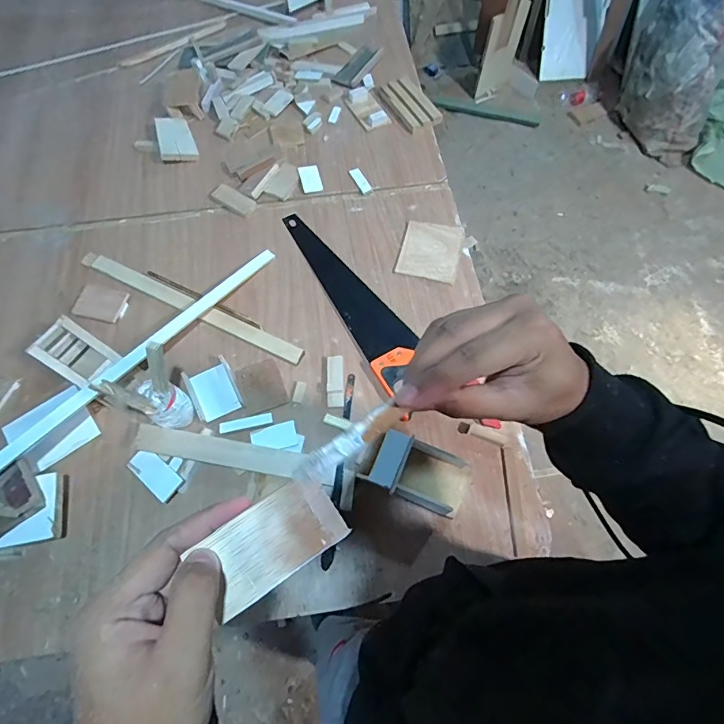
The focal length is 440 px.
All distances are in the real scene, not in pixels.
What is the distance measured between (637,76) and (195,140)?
2087 millimetres

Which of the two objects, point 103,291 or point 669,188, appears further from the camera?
point 669,188

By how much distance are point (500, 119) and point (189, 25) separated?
151.7 cm

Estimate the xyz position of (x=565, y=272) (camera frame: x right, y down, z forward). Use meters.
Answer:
(0.818, -0.358, 1.766)

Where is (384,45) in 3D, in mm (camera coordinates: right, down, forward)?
(60, -855, 1189)

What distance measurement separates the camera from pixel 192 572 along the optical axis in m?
0.208

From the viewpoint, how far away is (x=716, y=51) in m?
1.888

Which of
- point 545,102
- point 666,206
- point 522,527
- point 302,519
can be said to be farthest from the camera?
point 545,102

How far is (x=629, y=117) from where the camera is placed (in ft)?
6.917

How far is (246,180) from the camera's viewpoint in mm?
972

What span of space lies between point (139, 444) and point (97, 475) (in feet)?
0.287

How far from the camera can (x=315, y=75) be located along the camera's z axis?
1134 millimetres

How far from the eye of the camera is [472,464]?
2.323 ft

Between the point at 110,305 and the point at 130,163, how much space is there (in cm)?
39.1

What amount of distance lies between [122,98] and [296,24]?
0.516 m

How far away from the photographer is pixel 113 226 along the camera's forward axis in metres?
0.942

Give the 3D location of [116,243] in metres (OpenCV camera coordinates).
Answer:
(-0.510, -0.246, 0.912)

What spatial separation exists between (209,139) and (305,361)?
63.2 cm

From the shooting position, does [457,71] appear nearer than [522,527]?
No

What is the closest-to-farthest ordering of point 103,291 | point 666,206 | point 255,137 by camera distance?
point 103,291, point 255,137, point 666,206

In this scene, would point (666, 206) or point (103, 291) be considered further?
point (666, 206)

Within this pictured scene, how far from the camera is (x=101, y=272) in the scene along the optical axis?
87.7 centimetres

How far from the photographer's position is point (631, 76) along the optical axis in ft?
6.740
